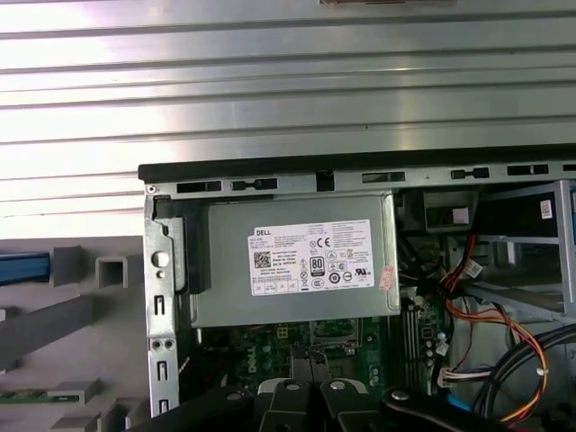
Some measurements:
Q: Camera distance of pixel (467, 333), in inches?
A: Roughly 13.9 inches from the viewpoint.
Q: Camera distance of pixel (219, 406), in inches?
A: Roughly 3.9 inches from the viewpoint.
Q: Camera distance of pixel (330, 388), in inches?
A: Roughly 4.5 inches from the viewpoint.
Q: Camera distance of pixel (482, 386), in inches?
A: Roughly 12.1 inches from the viewpoint.
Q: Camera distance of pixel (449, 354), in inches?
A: Roughly 13.9 inches from the viewpoint.
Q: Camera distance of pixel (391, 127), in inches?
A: Roughly 15.3 inches from the viewpoint.
